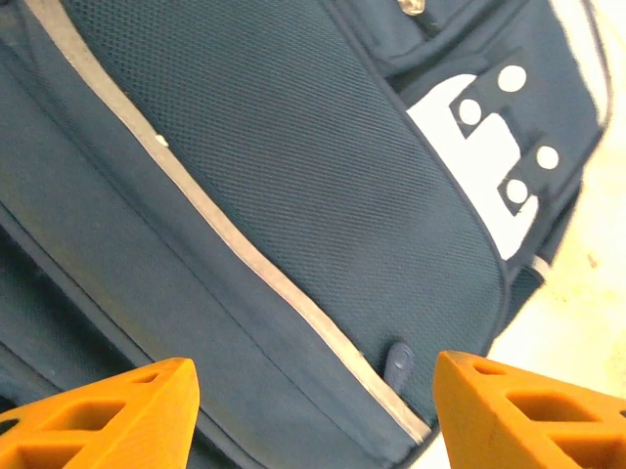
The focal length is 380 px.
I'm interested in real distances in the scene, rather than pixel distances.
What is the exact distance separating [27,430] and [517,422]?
0.261ft

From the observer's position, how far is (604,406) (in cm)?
6.5

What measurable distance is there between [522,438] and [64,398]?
0.080 m

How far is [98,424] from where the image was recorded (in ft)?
0.243

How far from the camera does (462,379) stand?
0.077m

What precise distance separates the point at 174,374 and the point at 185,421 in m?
0.015

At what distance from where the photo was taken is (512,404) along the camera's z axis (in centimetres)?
6.6

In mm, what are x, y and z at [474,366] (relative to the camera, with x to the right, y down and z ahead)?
(35, 28, 82)

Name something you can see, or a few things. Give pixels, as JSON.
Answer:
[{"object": "backpack", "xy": [294, 195]}]

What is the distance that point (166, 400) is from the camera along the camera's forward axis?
7.7 cm

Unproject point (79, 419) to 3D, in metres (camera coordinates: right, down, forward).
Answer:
(-0.044, 0.035, 0.072)

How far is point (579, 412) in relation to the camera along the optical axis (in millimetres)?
65

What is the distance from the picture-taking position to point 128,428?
6.2cm

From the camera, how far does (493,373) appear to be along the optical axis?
78mm
